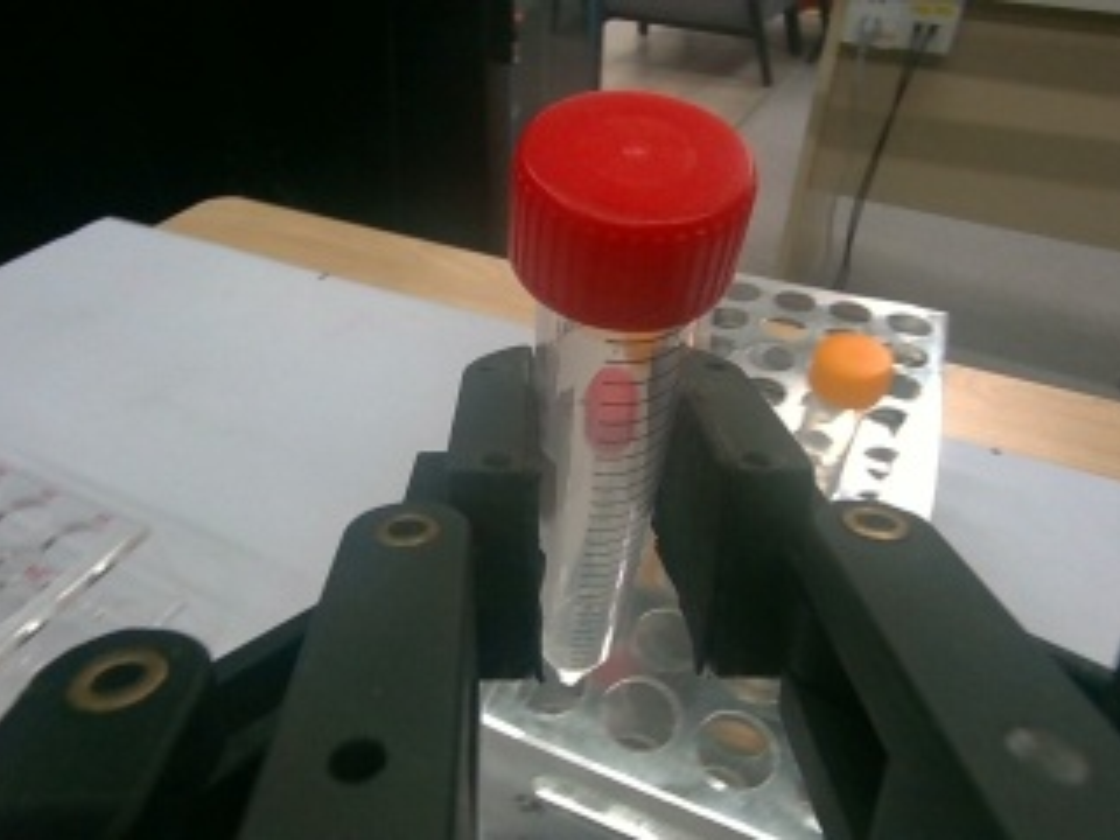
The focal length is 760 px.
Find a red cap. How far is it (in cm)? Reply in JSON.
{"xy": [631, 169], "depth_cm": 5.8}
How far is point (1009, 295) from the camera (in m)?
1.809
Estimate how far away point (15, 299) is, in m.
0.468
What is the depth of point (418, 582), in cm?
6.6
